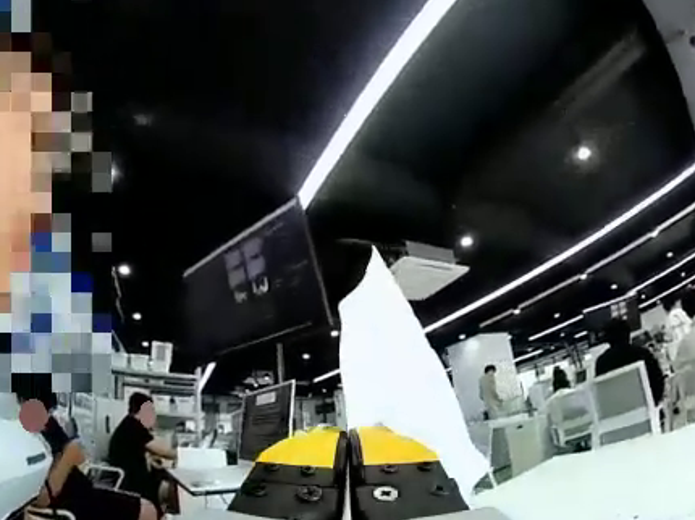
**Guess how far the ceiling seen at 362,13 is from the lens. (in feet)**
5.6

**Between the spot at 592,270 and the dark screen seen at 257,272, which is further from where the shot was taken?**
spot at 592,270

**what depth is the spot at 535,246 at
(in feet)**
12.7

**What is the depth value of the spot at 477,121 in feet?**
7.7

